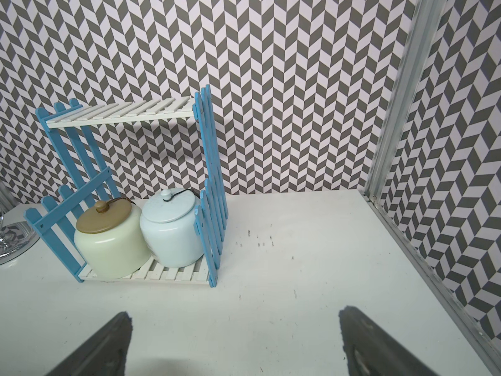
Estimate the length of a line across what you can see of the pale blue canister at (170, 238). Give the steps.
Physical span ≈ 14.0 cm
Endpoints: (167, 189), (173, 267)
Apparent span = √((173 − 167)² + (267 − 189)²) = 78 px
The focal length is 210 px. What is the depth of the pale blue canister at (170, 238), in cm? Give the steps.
Depth = focal length × physical span / apparent span = 210 × 14.0 / 78 = 37.7 cm
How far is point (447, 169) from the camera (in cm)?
38.0
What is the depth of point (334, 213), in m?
0.54
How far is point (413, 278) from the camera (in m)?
0.39
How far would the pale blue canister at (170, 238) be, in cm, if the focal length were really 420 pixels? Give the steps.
Depth = focal length × physical span / apparent span = 420 × 14.0 / 78 = 75.4 cm
